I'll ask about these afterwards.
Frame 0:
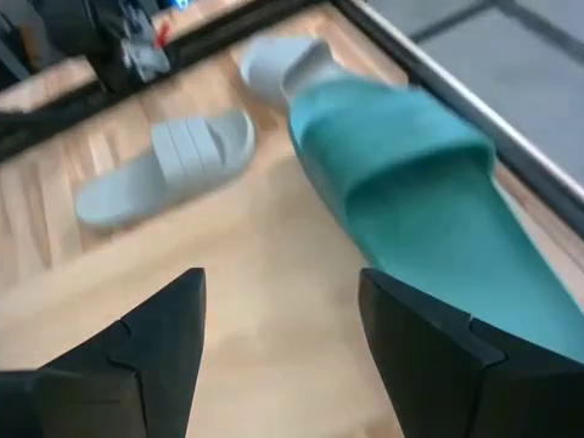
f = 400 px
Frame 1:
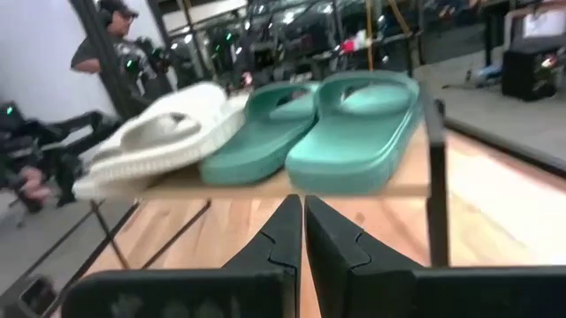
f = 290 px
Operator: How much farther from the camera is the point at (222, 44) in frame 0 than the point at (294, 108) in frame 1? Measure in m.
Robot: 0.268 meters
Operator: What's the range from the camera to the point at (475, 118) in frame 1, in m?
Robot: Approx. 2.843 meters
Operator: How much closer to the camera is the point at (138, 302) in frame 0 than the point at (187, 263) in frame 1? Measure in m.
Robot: 0.136 meters
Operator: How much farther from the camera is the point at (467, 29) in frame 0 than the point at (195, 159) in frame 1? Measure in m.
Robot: 1.524 meters
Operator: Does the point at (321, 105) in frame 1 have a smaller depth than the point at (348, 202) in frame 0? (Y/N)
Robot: N
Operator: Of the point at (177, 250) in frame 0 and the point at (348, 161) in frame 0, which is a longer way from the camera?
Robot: The point at (177, 250) in frame 0
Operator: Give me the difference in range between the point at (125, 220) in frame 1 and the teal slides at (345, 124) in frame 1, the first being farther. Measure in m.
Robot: Approx. 0.328 meters
